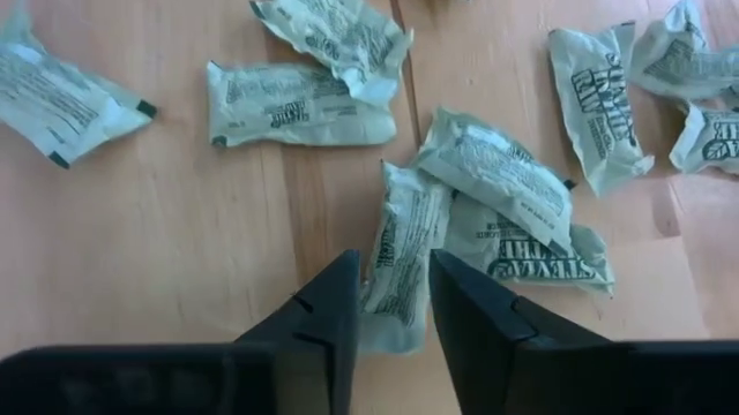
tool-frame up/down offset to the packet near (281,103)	1.8in up
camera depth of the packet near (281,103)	4.5in
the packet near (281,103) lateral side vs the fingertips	left
